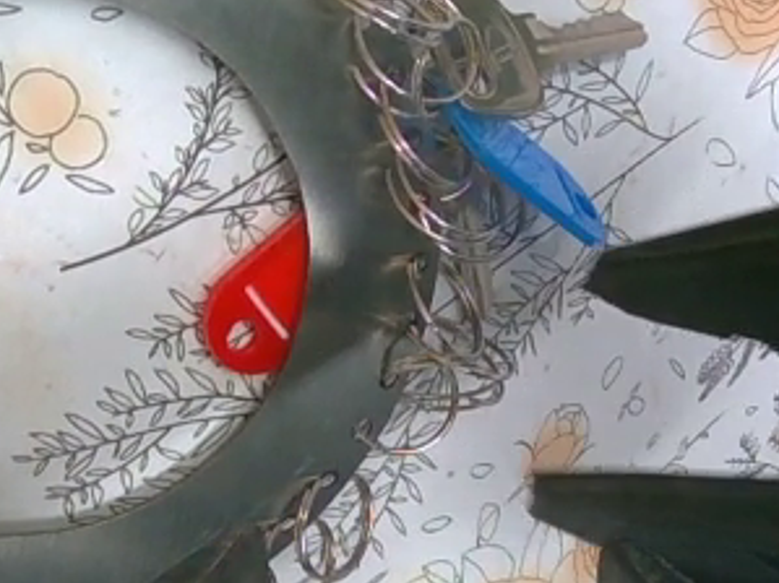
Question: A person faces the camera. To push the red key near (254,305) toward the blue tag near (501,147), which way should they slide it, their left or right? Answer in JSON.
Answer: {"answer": "left"}

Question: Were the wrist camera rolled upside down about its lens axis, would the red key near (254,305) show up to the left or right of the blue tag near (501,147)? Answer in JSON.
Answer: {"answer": "right"}

